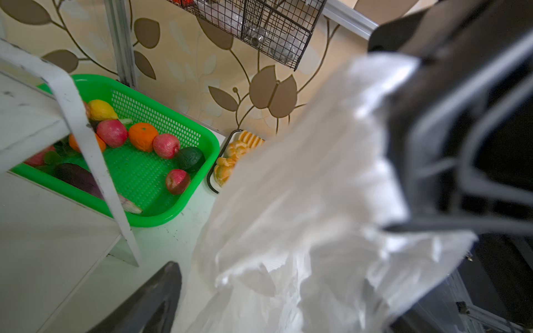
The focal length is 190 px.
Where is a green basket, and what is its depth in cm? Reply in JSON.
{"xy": [139, 170], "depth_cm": 44.9}
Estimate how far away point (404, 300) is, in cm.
6.9
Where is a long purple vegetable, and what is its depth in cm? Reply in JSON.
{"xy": [69, 172], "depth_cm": 35.3}
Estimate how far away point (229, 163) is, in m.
0.510
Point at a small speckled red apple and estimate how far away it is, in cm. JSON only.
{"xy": [178, 178], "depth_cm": 41.8}
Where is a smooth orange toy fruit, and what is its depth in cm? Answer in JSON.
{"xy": [143, 132], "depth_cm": 45.4}
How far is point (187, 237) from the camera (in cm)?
40.6
